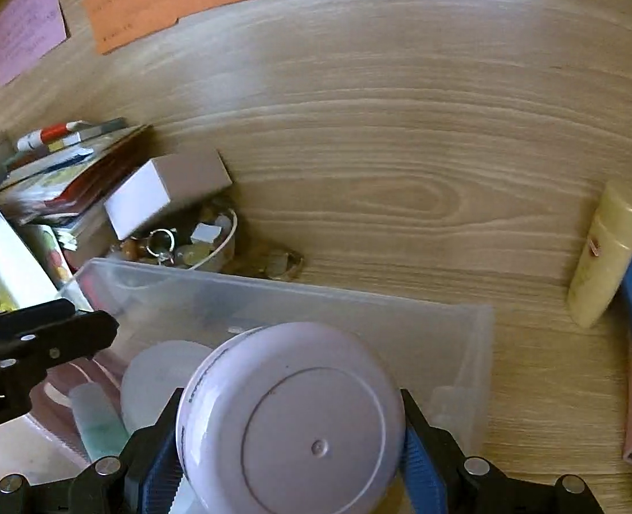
[INFO] est. distance the wood-grain back wall near (439, 117) to point (583, 423): 0.206 m.
[INFO] viewer distance to the wood-grain back wall near (439, 117): 0.204 m.
[INFO] nearer to lens (point (57, 116) / point (520, 243)): Point (520, 243).
[INFO] point (208, 185) depth: 0.248 m.
[INFO] point (423, 455) distance from point (57, 116): 0.406 m.
[INFO] which farther point (423, 455) or point (583, 423): Point (583, 423).
[INFO] camera depth of point (533, 289): 0.239 m.
[INFO] point (398, 357) distance from lens: 0.164 m.
